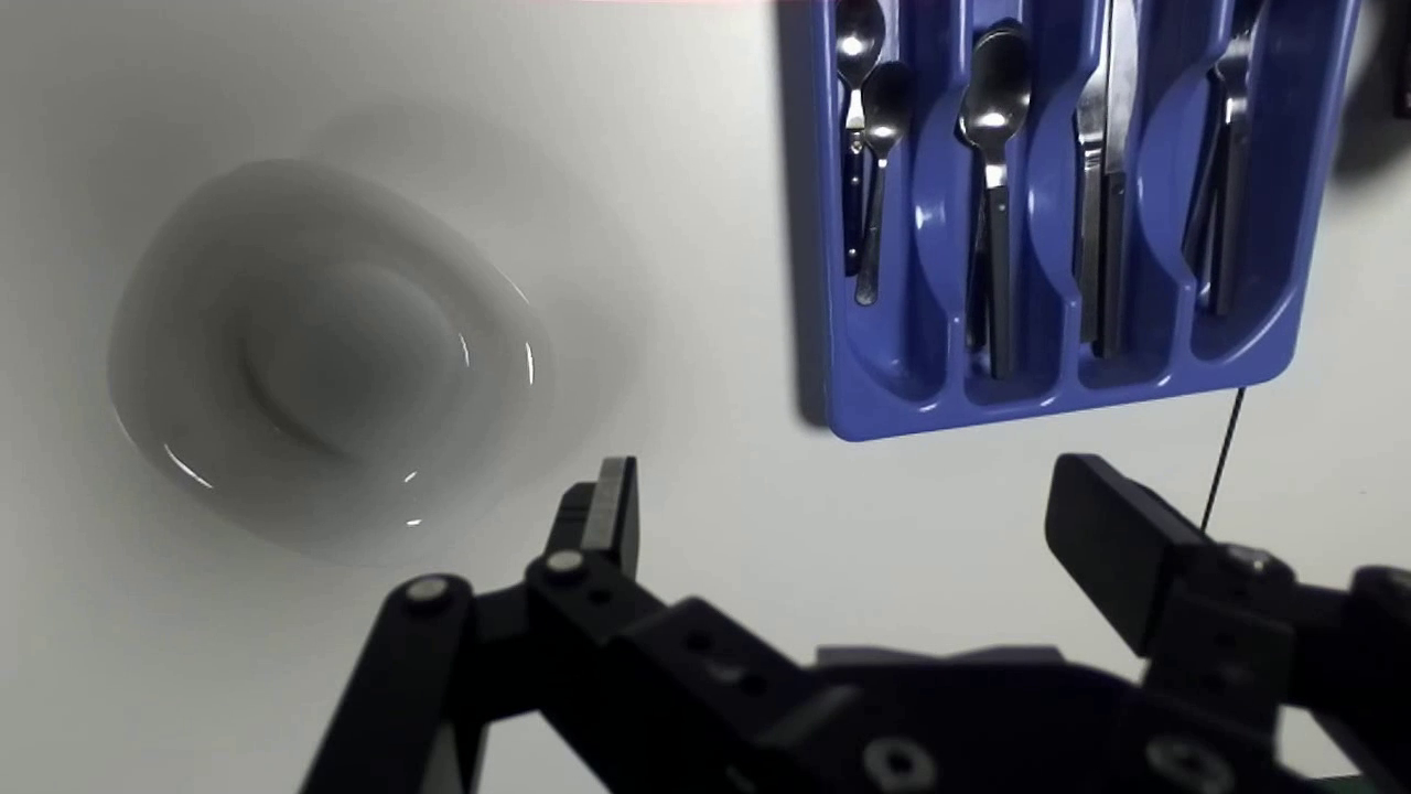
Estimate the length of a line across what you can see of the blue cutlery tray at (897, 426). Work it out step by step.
Physical size ≈ 29.6 cm
Edge pixels: (789, 221), (1318, 221)
Size in pixels = 1318 − 789 = 529 px
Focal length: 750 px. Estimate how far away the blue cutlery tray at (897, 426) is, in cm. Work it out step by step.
Depth = focal length × physical size / size in pixels = 750 × 29.6 / 529 = 42.0 cm
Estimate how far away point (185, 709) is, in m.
0.504
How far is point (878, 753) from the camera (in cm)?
7.1
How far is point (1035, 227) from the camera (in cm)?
44.0
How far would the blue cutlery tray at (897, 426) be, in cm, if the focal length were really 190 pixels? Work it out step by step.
Depth = focal length × physical size / size in pixels = 190 × 29.6 / 529 = 10.6 cm
